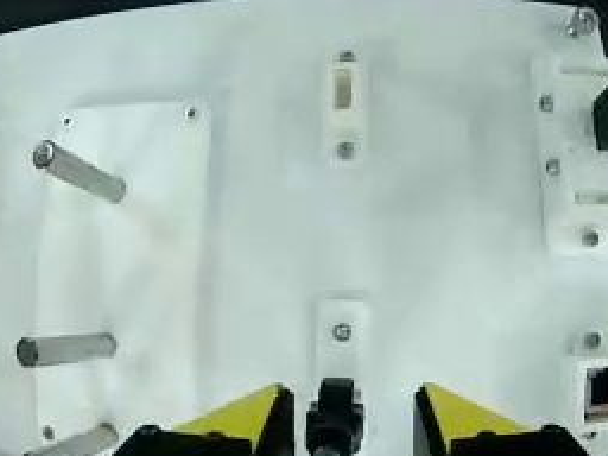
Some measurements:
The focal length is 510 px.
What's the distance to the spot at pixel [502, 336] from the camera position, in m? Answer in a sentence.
From the lens, the spot at pixel [502, 336] is about 0.138 m away.

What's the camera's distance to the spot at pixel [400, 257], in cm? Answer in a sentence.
Seen from the camera, the spot at pixel [400, 257] lies at a depth of 14.7 cm.

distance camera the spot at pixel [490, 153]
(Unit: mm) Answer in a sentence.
The range from the camera to the spot at pixel [490, 153] is 148 mm.

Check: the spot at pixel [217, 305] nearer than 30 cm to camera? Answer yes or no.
Yes.

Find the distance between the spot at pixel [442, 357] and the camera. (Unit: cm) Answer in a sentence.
From the lens, the spot at pixel [442, 357] is about 14.0 cm away.

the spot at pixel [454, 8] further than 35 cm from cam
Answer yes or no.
No.

